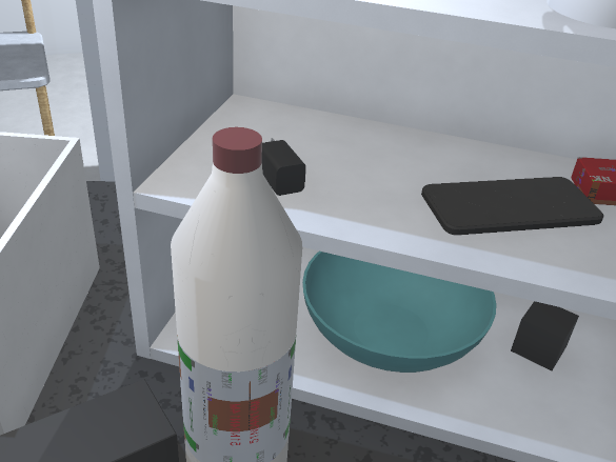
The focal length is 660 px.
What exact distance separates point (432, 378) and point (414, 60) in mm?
312

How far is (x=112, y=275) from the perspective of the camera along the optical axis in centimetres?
77.1

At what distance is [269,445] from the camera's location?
517mm

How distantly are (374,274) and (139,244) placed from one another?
27.6 cm

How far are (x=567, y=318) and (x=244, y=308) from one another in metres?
0.39

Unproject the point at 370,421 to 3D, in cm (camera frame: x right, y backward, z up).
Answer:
(5.8, -62.1, -17.9)

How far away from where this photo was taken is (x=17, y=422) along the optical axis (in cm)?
57.6

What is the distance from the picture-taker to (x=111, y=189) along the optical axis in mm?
920

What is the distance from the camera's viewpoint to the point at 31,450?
1.627 ft

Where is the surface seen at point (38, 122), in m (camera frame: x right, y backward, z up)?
(-1.085, -2.686, 0.436)

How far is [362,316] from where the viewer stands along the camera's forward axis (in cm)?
71.2

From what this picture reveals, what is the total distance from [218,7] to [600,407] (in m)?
0.53

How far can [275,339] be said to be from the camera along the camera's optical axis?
452mm

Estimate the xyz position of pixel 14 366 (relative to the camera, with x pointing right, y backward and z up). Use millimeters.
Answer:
(-249, -562, -115)

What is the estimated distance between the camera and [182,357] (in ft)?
1.56

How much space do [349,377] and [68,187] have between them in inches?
13.17

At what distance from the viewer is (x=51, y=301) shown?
2.084ft
